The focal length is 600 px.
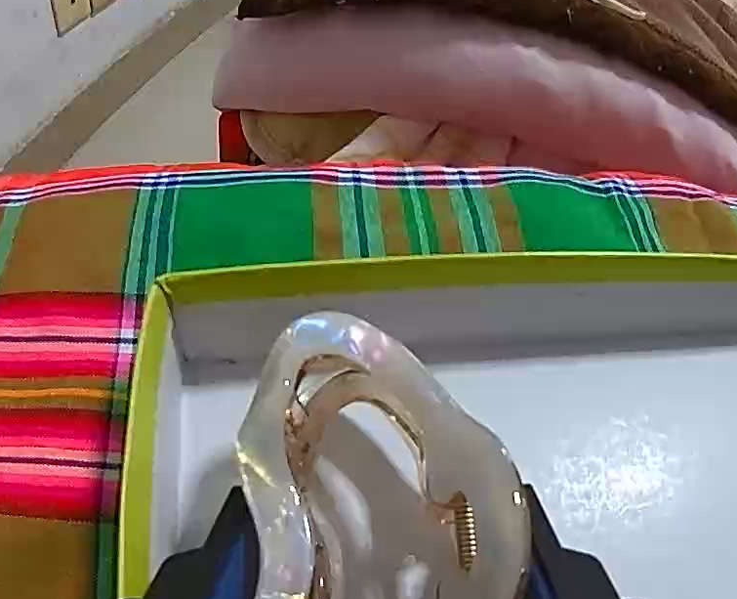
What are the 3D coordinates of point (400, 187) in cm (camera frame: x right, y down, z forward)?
(1.1, -3.7, 19.8)

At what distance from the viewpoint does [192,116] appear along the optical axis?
106.3cm

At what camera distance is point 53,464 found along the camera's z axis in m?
0.131

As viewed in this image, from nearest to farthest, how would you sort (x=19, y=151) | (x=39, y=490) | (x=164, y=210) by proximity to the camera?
(x=39, y=490)
(x=164, y=210)
(x=19, y=151)

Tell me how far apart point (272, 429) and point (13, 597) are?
0.079 meters

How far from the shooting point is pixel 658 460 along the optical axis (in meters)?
0.146

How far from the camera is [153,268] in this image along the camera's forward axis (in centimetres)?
17.0

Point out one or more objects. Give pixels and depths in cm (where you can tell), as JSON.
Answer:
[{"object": "clear hair clip", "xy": [378, 544]}, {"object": "shallow white box", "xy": [680, 300], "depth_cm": 15.9}]

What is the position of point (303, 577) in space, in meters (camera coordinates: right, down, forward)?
(-0.011, 0.047, 0.094)

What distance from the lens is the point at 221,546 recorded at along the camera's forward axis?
3.69 inches

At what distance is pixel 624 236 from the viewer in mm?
195

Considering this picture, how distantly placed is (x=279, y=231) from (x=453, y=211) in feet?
0.184

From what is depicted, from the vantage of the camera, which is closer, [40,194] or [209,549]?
[209,549]

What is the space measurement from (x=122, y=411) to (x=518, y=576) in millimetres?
105

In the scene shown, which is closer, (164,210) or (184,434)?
(184,434)

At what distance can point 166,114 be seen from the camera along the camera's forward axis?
3.481 ft

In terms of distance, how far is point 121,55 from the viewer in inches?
39.94

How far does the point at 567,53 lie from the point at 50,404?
0.301m
